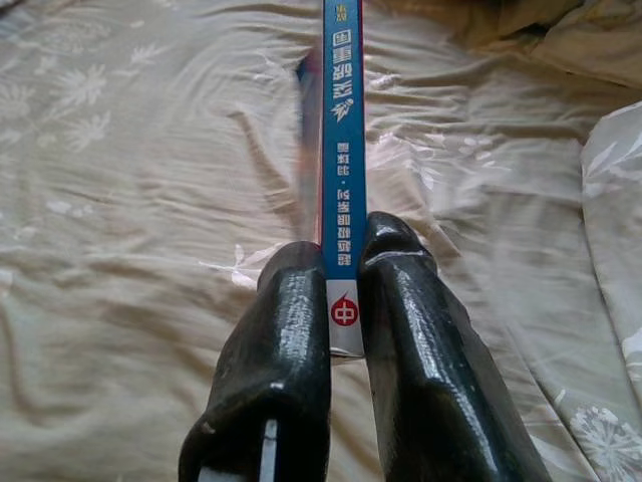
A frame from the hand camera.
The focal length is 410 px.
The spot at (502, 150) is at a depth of 521 mm.
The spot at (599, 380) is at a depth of 343 mm.
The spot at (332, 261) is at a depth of 89 mm.
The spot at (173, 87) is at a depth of 571 mm.
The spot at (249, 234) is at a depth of 425 mm.
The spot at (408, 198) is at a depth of 459 mm.
